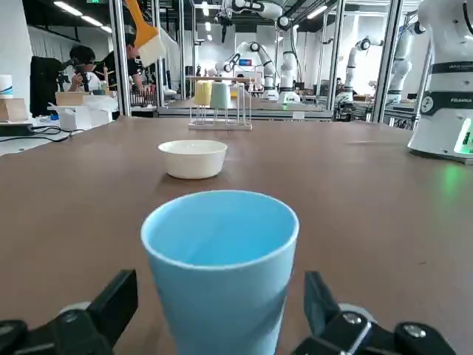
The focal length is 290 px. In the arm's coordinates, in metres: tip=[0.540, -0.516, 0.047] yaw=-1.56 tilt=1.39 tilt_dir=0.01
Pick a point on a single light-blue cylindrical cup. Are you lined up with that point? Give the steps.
Single light-blue cylindrical cup: at (220, 274)
Spot straight below the gripper: (223, 347)
Gap right in the picture ≈ 0.002 m
Gap up in the picture ≈ -0.038 m (measured in the arm's xy plane; from this camera angle, the point appears above the landing spot)
Picture right, in the arm's axes = (cos(yaw), sin(yaw)) = (cos(-1.56), sin(-1.56)) = (0.011, -1.000)
Picture up, in the arm's axes = (-sin(yaw), cos(yaw)) = (1.000, 0.011)
Move = gap right × picture right + gap up × picture up = 0.002 × (0.011, -1.000) + (-0.038) × (1.000, 0.011) = (-0.038, -0.002) m
Target = tip + move = (0.540, -0.516) + (-0.038, -0.002) = (0.502, -0.518) m
Length of the move = √((-0.038)² + (-0.002)²) = 0.038 m
Lined up (within 0.02 m)? 0.038 ≥ 0.02, so no
